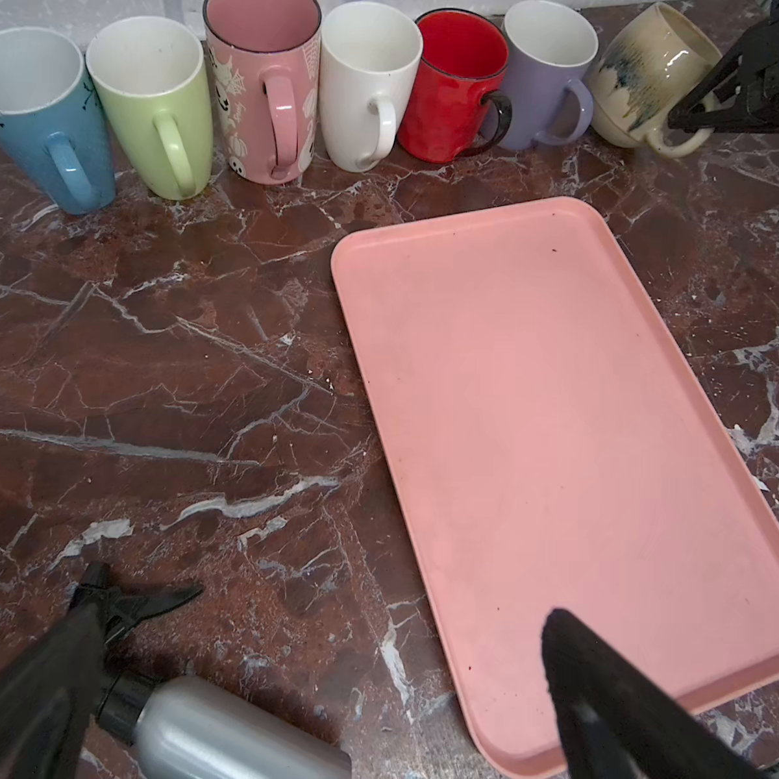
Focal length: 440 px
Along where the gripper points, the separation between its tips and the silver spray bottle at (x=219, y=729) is 7 cm.
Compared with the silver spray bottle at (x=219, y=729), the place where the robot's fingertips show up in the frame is higher.
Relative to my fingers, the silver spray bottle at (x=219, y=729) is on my left.
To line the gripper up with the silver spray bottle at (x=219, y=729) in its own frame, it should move 6 cm to the left and 17 cm down.
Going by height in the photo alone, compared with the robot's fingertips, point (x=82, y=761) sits lower.
